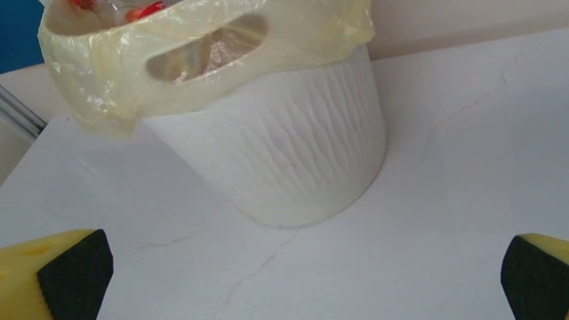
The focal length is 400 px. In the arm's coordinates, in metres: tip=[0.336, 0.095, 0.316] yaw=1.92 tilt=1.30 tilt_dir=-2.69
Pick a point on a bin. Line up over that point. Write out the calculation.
Bin: pixel (282, 138)
Where the gripper would land: below the image
Offset right in the image ~ -0.075 m
Offset up in the image ~ 0.186 m
Image right, in the arm's axes = (cos(yaw), sin(yaw)) = (cos(1.92), sin(1.92)) = (-0.342, 0.940)
Image up, in the arm's axes = (-sin(yaw), cos(yaw)) = (-0.940, -0.342)
Move = offset right * image right + offset up * image up = -0.075 * (-0.342, 0.940) + 0.186 * (-0.940, -0.342) = (-0.149, -0.134) m
Target = tip + move = (0.336, 0.095) + (-0.149, -0.134) = (0.187, -0.039) m
Length of the move = sqrt((-0.149)**2 + (-0.134)**2) = 0.200 m
Already lined up (within 0.02 m)? 0.200 >= 0.02, so no
